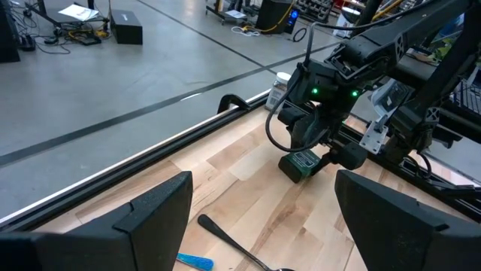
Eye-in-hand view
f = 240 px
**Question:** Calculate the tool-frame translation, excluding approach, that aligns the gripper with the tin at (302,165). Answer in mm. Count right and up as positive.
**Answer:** [+110, -166]

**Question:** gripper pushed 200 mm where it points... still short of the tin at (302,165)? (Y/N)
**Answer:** Y

